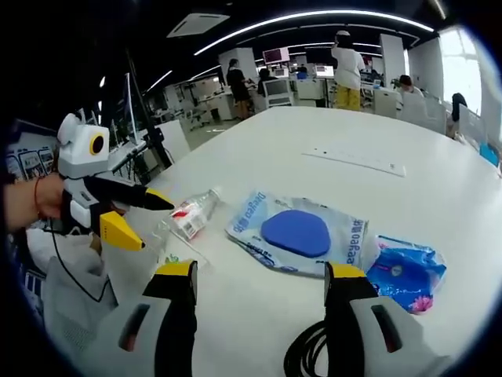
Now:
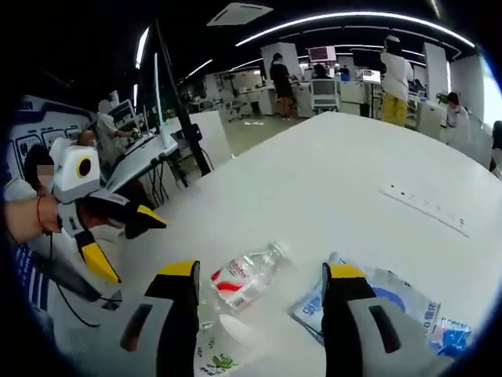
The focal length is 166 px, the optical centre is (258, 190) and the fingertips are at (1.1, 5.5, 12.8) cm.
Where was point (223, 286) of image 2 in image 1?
[176, 214]
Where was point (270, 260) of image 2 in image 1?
[209, 198]
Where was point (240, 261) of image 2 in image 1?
[189, 201]
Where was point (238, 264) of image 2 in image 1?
[187, 202]
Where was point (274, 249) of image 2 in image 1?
[212, 192]
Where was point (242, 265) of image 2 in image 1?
[190, 203]
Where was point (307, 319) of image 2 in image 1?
[238, 235]
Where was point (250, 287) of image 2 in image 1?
[196, 217]
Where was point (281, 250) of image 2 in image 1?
[218, 194]
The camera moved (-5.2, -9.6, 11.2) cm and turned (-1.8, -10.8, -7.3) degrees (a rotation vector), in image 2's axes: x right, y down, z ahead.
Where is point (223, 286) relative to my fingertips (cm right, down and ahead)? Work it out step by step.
In image 1: (176, 214)
Lens distortion: too large to triangulate
Depth ≈ 17.1 cm
Right of the camera ≈ -4.3 cm
Down from the camera ≈ 11.4 cm
Offset = (right, down, depth) - fingertips = (-4.3, 11.4, 17.1) - (1.1, 5.5, 12.8) = (-5.4, 5.9, 4.3) cm
Between the fingers? no
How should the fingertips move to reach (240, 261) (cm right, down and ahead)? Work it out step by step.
In image 1: (189, 201)
Lens distortion: too large to triangulate
Depth ≈ 19.7 cm
Right of the camera ≈ -2.4 cm
Down from the camera ≈ 9.1 cm
Offset = (right, down, depth) - fingertips = (-2.4, 9.1, 19.7) - (1.1, 5.5, 12.8) = (-3.5, 3.6, 6.9) cm
Between the fingers? no
